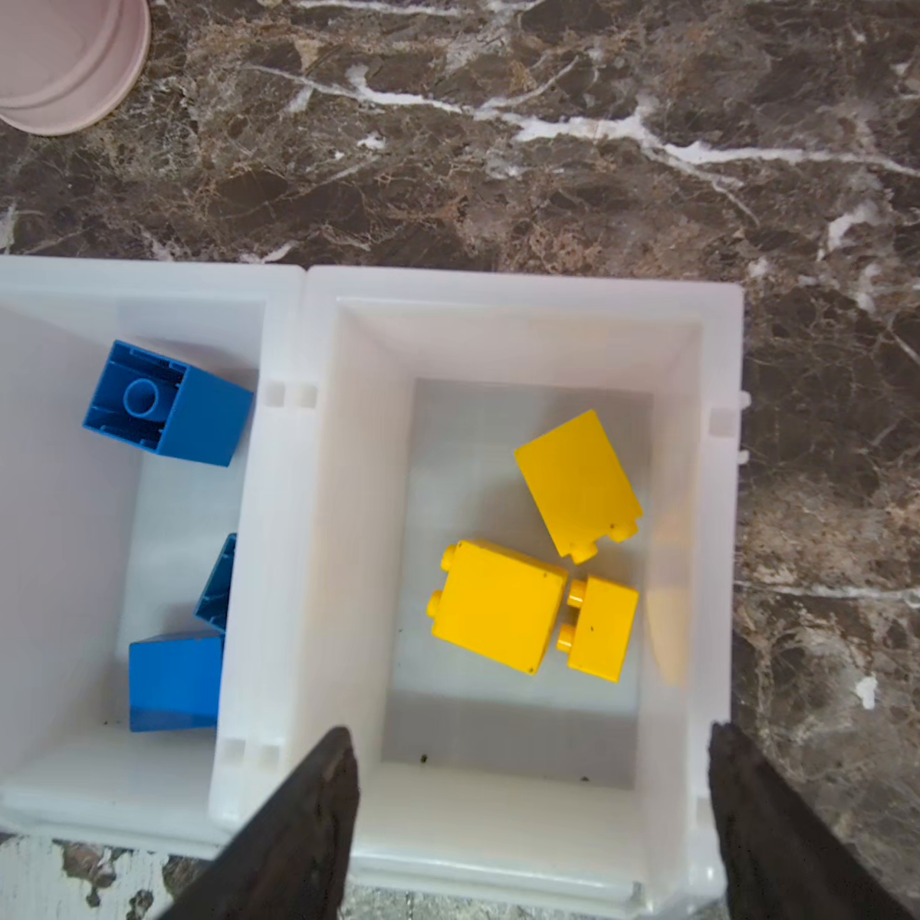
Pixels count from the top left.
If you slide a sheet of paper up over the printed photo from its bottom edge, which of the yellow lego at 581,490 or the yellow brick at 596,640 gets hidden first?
The yellow brick.
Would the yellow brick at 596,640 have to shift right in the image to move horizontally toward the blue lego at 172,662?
No.
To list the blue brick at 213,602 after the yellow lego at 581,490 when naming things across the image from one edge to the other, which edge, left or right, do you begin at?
Right.
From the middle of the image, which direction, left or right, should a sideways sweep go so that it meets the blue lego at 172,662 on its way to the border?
Left.
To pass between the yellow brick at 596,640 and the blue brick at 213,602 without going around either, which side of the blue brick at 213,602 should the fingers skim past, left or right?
Right.
